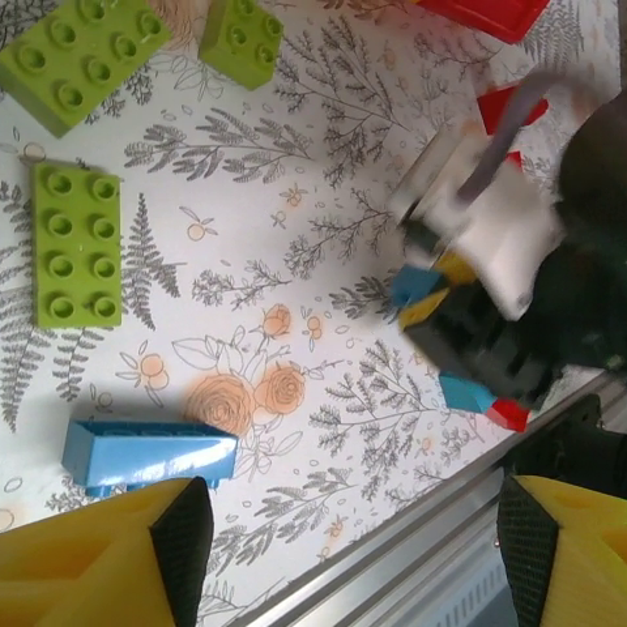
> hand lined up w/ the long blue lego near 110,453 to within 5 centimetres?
Nope
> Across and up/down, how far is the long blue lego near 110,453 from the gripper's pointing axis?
91 millimetres to the left, 59 millimetres down
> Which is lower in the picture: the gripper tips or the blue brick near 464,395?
The gripper tips
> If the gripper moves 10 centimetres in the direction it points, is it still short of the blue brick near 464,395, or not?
Yep
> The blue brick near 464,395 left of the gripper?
Nope
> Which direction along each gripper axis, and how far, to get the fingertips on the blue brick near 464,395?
84 millimetres to the right, 143 millimetres down, 240 millimetres forward
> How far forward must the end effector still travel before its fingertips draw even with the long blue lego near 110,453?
80 millimetres
